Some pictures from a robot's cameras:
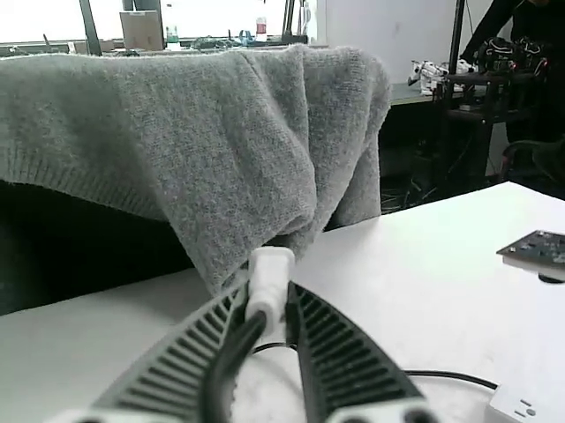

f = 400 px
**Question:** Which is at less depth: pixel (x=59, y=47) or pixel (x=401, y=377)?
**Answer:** pixel (x=401, y=377)

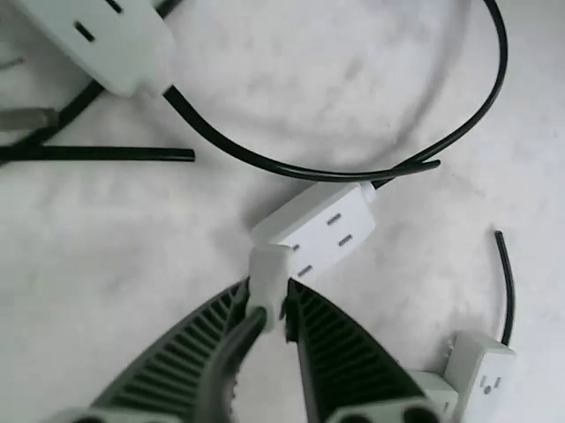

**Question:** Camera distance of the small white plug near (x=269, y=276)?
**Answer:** around 123 mm

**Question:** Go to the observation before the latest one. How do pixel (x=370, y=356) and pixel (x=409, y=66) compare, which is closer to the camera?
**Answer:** pixel (x=370, y=356)

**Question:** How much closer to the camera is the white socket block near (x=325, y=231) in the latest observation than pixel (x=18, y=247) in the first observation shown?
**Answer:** 282 mm

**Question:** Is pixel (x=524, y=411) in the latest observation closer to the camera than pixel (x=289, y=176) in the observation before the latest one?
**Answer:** yes

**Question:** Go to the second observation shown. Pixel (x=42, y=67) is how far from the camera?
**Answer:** around 141 mm

